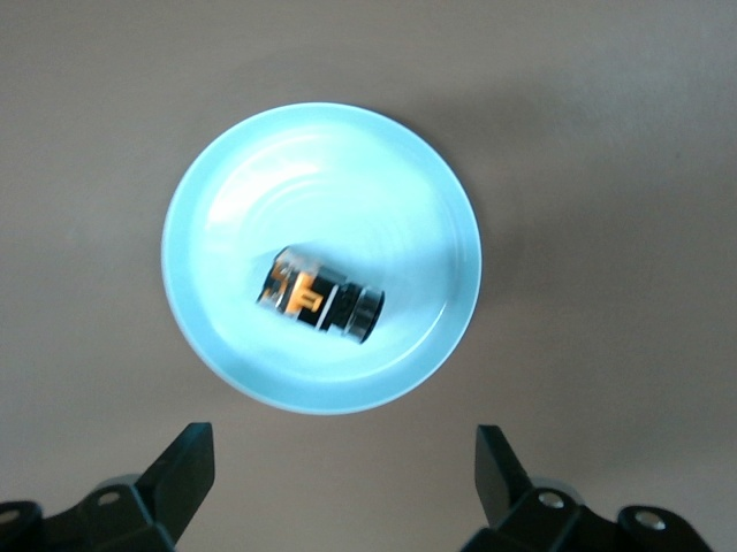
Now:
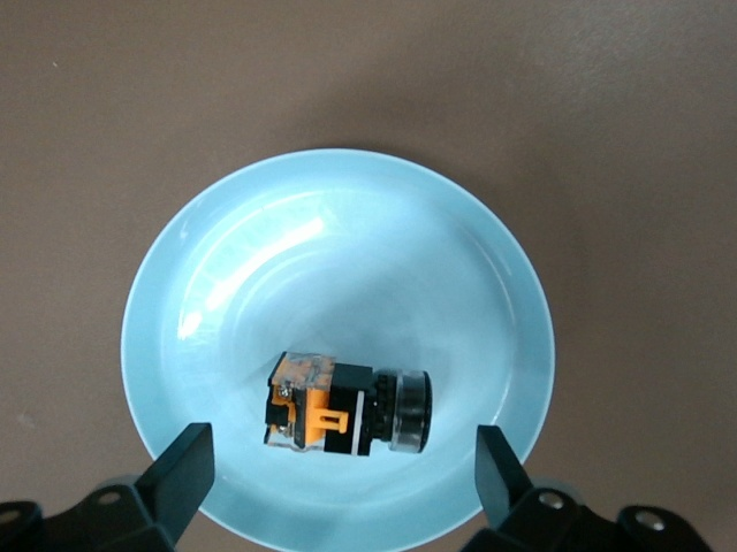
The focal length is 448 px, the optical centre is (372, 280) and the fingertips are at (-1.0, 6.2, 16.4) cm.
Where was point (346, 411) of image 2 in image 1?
[322, 295]
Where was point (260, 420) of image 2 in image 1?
[257, 287]
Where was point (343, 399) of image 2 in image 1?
[323, 287]
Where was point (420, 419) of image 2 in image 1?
[369, 320]
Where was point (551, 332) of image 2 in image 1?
[477, 291]
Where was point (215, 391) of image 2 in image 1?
[228, 260]
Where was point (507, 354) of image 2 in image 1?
[444, 298]
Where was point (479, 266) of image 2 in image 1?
[444, 230]
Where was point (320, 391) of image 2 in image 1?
[308, 276]
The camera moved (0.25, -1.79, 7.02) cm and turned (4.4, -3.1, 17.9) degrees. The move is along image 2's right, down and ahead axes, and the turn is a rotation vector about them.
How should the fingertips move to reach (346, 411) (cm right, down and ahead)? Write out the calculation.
Match in image 1: (322, 295)
Lens distortion: small
With the camera's turn undone = (322, 295) rotated by (-4.4, 3.1, -17.9) degrees = (358, 340)
Parallax in y = 340 - 411 = -71 px
Pixels from centre = 340 - 280 = 60 px
Depth = (focal length · move down - pixels from centre · move ahead) / parallax = (448 · (-1.79) - 60 · 7.02) / (-71) = (-801.92 - 421.2) / (-71) = -1223.12 / (-71) = 17.2 cm
Right of the camera = (x - centre x) · depth / focal length = (346 - 372) · 17.2 / 448 = -1.0 cm
Down from the camera = (y - centre y) · depth / focal length = (411 - 280) · 17.2 / 448 = 5.0 cm
From the fingertips = (right, down, depth) - fingertips = (-1.0, 5.0, 17.2) - (-1.0, 6.2, 16.4) = (0.0, -1.2, 0.8) cm
If I closed now, would that point be between the fingertips? maybe
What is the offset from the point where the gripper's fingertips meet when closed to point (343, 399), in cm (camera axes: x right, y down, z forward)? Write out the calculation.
Match in image 1: (323, 287)
Lens distortion: small
With the camera's turn undone = (323, 287) rotated by (-4.4, 3.1, -17.9) degrees = (357, 332)
Parallax in y = 332 - 399 = -67 px
Pixels from centre = 332 - 280 = 52 px
Depth = (focal length · move down - pixels from centre · move ahead) / parallax = (448 · (-1.79) - 52 · 7.02) / (-67) = (-801.92 - 365.04) / (-67) = -1166.96 / (-67) = 17.4 cm
Right of the camera = (x - centre x) · depth / focal length = (343 - 372) · 17.4 / 448 = -1.1 cm
Down from the camera = (y - centre y) · depth / focal length = (399 - 280) · 17.4 / 448 = 4.6 cm
From the fingertips = (right, down, depth) - fingertips = (-1.1, 4.6, 17.4) - (-1.0, 6.2, 16.4) = (-0.1, -1.6, 1.0) cm
If I closed now, would that point be between the fingertips? maybe
